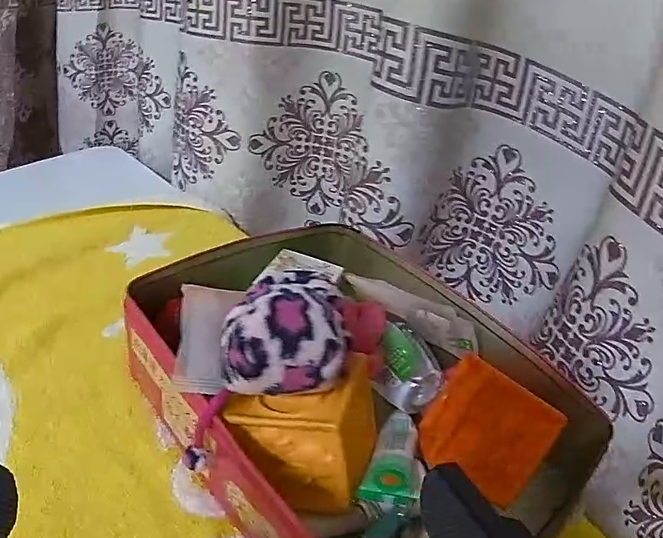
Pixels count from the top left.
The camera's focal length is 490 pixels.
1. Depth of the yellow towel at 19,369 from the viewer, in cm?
about 25.8 centimeters
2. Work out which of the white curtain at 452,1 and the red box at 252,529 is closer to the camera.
the red box
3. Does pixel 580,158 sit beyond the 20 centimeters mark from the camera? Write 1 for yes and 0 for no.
1
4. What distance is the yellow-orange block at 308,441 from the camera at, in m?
about 0.191 meters
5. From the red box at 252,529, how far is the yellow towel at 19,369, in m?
about 0.182 meters
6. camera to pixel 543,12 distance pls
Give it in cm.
about 28.3 centimeters
